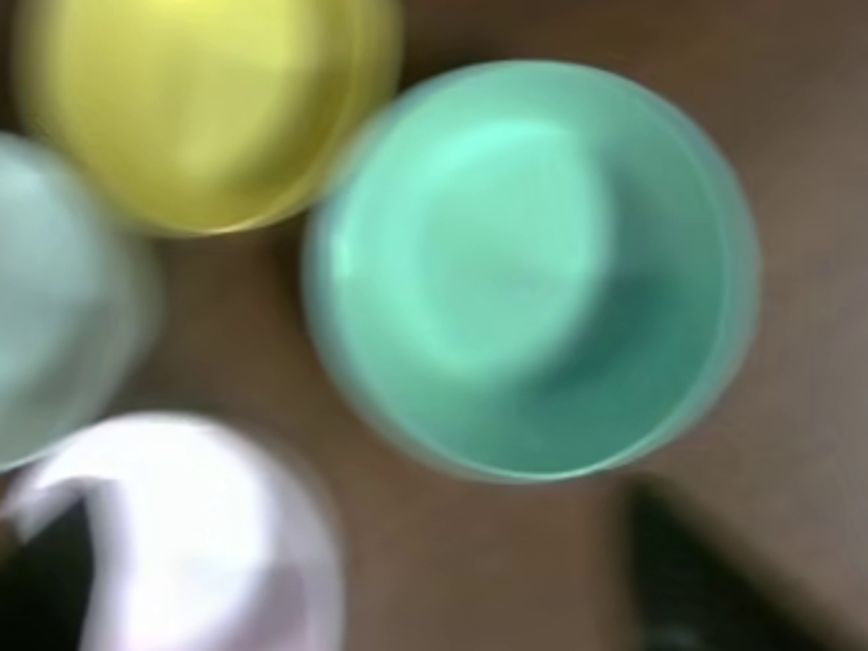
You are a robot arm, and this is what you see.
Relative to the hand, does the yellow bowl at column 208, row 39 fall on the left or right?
Left.
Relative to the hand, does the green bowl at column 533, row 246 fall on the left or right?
Right.
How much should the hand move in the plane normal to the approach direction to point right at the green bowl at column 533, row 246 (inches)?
Right 2.4 inches and down 1.9 inches.
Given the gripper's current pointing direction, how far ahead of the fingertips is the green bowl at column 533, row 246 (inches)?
Approx. 6.7 inches.
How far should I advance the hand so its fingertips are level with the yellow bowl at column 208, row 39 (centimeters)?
Approx. 22.8 centimeters.
